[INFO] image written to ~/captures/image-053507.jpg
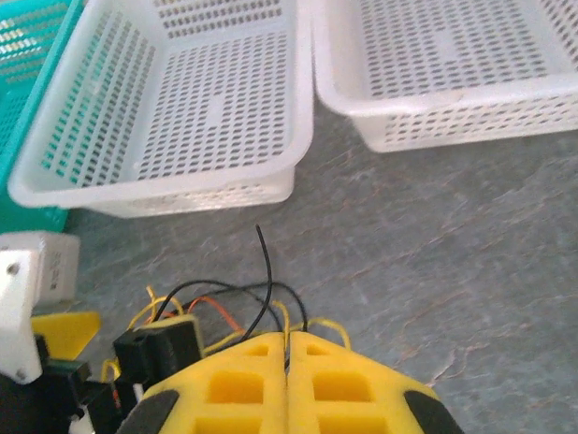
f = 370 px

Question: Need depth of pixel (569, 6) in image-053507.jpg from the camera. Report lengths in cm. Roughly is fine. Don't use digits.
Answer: Thirty-five centimetres

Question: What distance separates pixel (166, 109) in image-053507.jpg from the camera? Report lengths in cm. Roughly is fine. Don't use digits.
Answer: Forty-five centimetres

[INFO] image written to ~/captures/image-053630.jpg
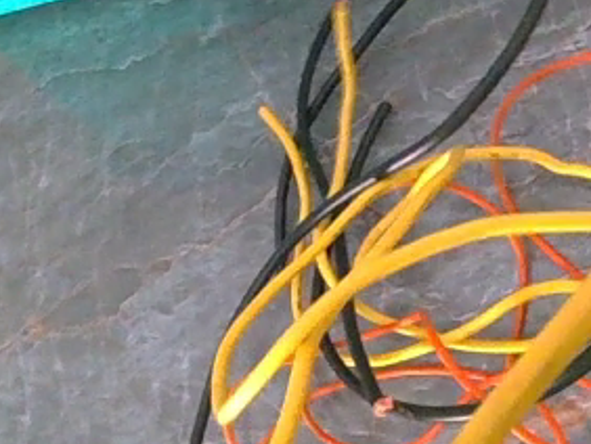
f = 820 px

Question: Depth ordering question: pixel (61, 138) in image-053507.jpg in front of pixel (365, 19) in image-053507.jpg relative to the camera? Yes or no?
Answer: Yes

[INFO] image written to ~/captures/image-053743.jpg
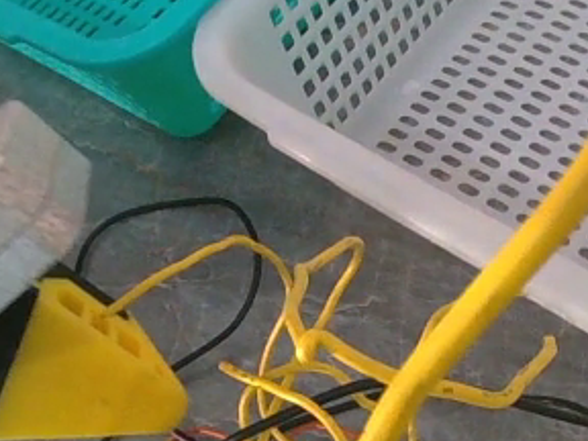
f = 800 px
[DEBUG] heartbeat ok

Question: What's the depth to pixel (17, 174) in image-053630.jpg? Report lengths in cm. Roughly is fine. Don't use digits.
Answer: Thirty-three centimetres

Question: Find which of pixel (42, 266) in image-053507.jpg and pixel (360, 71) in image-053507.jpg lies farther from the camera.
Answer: Pixel (360, 71) in image-053507.jpg

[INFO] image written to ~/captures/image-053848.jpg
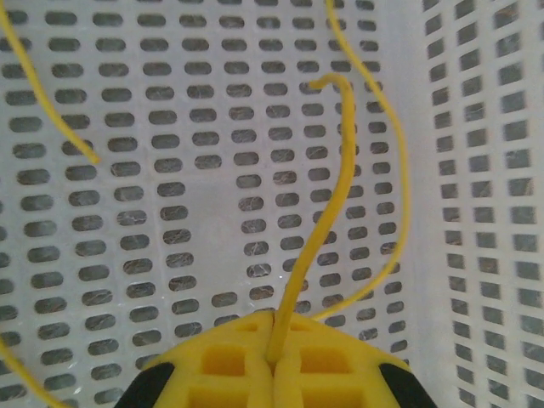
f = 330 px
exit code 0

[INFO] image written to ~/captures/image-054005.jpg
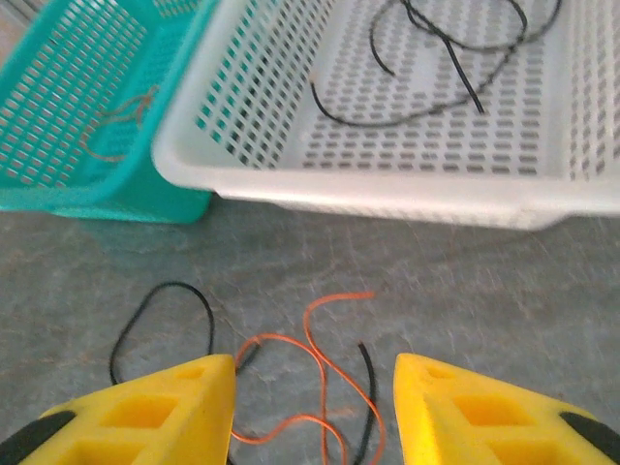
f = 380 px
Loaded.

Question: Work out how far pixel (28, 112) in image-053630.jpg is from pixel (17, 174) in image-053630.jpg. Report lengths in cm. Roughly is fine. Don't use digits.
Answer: Three centimetres

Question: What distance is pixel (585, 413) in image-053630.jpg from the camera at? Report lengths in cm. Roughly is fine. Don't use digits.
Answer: Seventeen centimetres

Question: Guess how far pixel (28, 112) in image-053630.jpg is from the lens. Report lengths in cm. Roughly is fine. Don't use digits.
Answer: Thirty-four centimetres

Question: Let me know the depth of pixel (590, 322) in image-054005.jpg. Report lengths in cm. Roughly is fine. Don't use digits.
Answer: Twenty centimetres

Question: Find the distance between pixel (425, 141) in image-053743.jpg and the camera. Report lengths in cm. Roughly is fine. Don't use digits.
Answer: Thirty-nine centimetres

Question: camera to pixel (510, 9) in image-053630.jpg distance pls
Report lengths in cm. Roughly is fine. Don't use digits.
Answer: Twenty-one centimetres

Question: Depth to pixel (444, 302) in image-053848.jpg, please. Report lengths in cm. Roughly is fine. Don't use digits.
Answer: Fifteen centimetres

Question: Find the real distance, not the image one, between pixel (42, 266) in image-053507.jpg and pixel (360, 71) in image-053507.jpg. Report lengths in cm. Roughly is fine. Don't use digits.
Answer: Thirty-five centimetres

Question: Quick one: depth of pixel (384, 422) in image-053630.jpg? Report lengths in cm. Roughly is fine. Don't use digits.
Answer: Twenty centimetres

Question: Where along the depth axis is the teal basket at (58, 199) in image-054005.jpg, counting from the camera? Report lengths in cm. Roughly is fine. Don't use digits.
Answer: Twenty-three centimetres

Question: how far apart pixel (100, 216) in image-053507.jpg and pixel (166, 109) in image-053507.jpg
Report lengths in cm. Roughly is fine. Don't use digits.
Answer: Fifteen centimetres

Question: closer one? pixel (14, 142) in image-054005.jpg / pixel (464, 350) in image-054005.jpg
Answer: Pixel (464, 350) in image-054005.jpg

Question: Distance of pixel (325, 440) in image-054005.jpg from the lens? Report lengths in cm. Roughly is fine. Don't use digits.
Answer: Twenty-two centimetres

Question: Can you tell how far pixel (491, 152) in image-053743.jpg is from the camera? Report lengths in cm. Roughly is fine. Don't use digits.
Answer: Thirty-eight centimetres

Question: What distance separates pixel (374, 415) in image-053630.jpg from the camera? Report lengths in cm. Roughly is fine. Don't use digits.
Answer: Twenty centimetres

